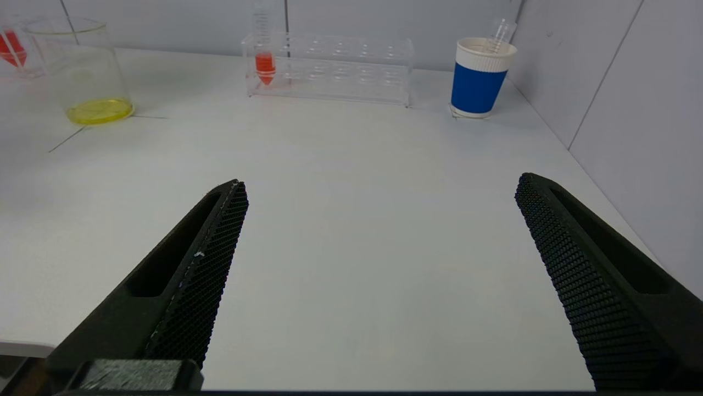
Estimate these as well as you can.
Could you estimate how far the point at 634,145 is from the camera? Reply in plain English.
The camera is 33.9 centimetres from the point at 634,145.
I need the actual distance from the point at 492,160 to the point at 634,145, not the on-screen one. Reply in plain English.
Just about 13.2 centimetres.
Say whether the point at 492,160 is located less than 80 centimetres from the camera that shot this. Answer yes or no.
Yes
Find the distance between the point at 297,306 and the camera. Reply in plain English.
That's 24.8 centimetres.
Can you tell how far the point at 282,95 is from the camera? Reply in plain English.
52.6 centimetres from the camera.
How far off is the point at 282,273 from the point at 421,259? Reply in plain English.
My estimate is 11.0 centimetres.
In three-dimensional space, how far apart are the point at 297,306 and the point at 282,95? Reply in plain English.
I get 36.7 centimetres.
